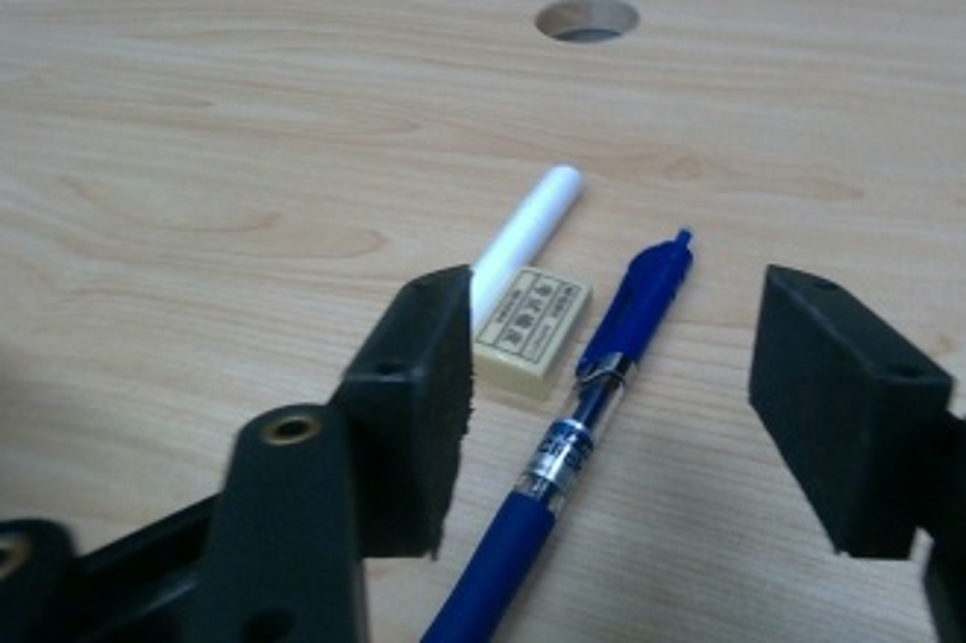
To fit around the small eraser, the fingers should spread 22 millimetres.
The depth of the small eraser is 161 millimetres.
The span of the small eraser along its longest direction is 33 millimetres.
